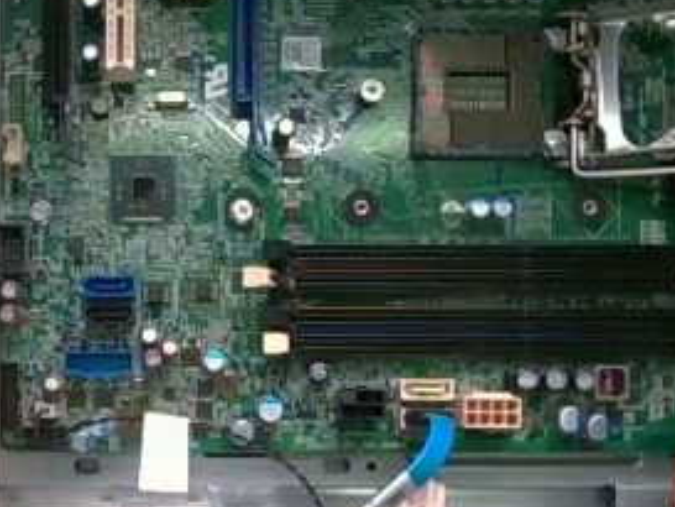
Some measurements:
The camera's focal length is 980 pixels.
- Compute the depth of point (621, 184) in camera coordinates.
- 13.5 inches
- What's the camera depth reading for point (194, 478)?
- 12.3 inches
- Between point (428, 258) and point (194, 478), what's the distance?
- 4.1 inches
- Does the gap between the lens and point (475, 424) exceed 20 inches? Return a boolean.
- false
